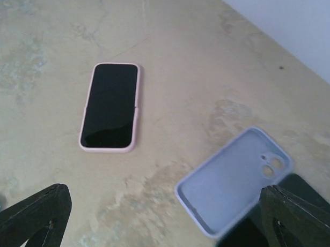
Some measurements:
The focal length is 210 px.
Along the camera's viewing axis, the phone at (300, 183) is 26cm out.
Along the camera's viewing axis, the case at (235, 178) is 27cm out.
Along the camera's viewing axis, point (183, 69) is 35cm out.
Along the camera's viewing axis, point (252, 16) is 40cm out.
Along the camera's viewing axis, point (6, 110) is 31cm out.
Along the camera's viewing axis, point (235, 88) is 34cm out.
